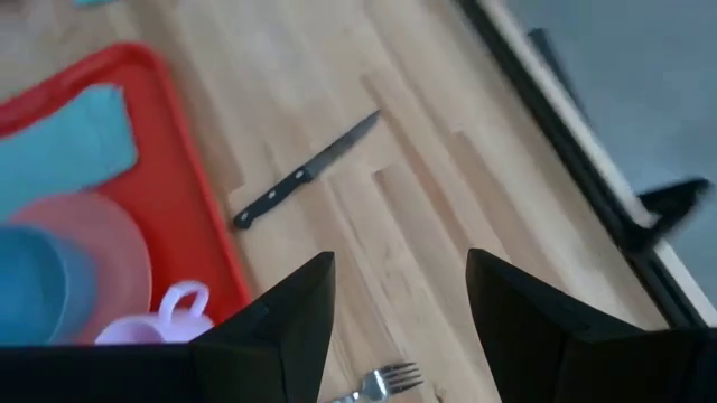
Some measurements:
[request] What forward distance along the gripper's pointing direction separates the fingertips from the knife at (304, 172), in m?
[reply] 0.304
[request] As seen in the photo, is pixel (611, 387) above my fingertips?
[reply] no
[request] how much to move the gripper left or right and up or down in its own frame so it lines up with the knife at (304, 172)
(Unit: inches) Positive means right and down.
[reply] (-3.2, 2.3)
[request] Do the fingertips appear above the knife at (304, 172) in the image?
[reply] no
